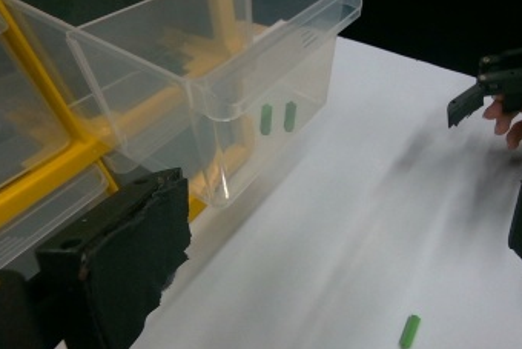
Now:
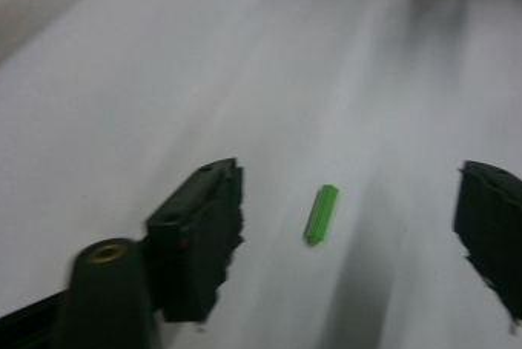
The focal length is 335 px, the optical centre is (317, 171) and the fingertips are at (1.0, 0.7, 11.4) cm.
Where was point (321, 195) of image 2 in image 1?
[410, 321]
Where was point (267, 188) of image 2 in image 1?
[380, 311]
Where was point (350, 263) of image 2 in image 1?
out of view
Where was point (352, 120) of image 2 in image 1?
[431, 275]
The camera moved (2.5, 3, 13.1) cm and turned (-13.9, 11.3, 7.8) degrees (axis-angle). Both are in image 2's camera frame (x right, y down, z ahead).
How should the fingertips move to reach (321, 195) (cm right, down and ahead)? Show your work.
In image 1: (410, 321)
Lens distortion: small
Corrected for the turn = (410, 321) rotated by (13.9, -11.3, -7.8) degrees = (350, 220)
Disparity in x = 350 - 321 = 29 px
Pixels from centre = 350 - 317 = 33 px
Depth = (focal length · move right - pixels from centre · move ahead) / disparity = (335 · 2.5 - 33 · 13.1) / 29 = (837.5 - 432.3) / 29 = 405.2 / 29 = 14.0 cm
Right of the camera = (x - centre x) · depth / focal length = (321 - 317) · 14.0 / 335 = 0.2 cm
Down from the camera = (y - centre y) · depth / focal length = (195 - 171) · 14.0 / 335 = 1.0 cm
From the fingertips = (right, down, depth) - fingertips = (0.2, 1.0, 14.0) - (1.0, 0.7, 11.4) = (-0.8, 0.3, 2.6) cm
Is that point where the fingertips would close? no
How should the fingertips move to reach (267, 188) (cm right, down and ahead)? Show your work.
In image 1: (380, 311)
Lens distortion: small
Corrected for the turn = (380, 311) rotated by (13.9, -11.3, -7.8) degrees = (323, 216)
Disparity in x = 323 - 267 = 56 px
Pixels from centre = 323 - 317 = 6 px
Depth = (focal length · move right - pixels from centre · move ahead) / disparity = (335 · 2.5 - 6 · 13.1) / 56 = (837.5 - 78.6) / 56 = 758.9 / 56 = 13.6 cm
Right of the camera = (x - centre x) · depth / focal length = (267 - 317) · 13.6 / 335 = -2.0 cm
Down from the camera = (y - centre y) · depth / focal length = (188 - 171) · 13.6 / 335 = 0.7 cm
From the fingertips = (right, down, depth) - fingertips = (-2.0, 0.7, 13.6) - (1.0, 0.7, 11.4) = (-3.0, 0.0, 2.2) cm
Is that point where the fingertips would close? no
